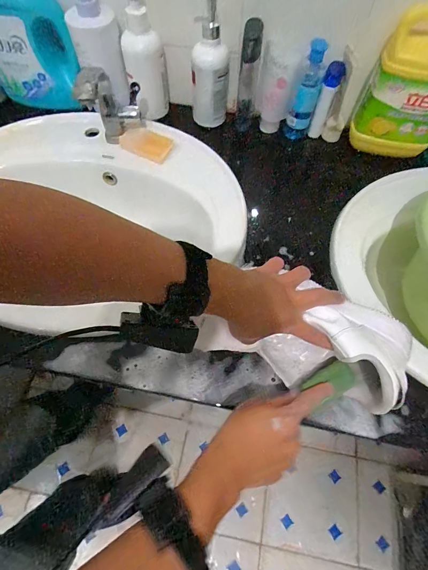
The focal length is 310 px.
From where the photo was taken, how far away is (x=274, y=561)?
95.3 centimetres

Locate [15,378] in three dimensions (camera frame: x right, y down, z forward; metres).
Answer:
(-0.266, 0.125, 0.418)

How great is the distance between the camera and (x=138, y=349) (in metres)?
0.438

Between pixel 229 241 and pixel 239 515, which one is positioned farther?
pixel 239 515

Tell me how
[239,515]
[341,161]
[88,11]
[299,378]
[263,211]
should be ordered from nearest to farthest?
1. [299,378]
2. [88,11]
3. [341,161]
4. [263,211]
5. [239,515]

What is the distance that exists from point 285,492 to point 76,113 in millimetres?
1242

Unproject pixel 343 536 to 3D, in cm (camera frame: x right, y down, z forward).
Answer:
(40.4, 78.3, 97.1)

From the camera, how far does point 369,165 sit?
64.5 centimetres

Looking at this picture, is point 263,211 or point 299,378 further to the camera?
point 263,211

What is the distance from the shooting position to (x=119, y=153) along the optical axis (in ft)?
1.924

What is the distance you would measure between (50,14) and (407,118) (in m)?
0.626

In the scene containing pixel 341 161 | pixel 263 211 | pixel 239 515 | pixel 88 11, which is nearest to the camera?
pixel 88 11

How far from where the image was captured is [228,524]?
3.246ft

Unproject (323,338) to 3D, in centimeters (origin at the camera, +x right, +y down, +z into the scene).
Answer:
(12.7, 6.2, 36.2)

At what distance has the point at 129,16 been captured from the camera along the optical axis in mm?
505

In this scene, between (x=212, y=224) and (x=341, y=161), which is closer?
(x=212, y=224)

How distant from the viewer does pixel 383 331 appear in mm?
382

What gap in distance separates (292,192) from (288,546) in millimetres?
1055

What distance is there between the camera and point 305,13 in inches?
18.66

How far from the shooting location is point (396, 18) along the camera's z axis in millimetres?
475

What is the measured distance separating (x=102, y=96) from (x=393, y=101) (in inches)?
18.88

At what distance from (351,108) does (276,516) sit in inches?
45.99

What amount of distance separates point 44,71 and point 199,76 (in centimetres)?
29.6
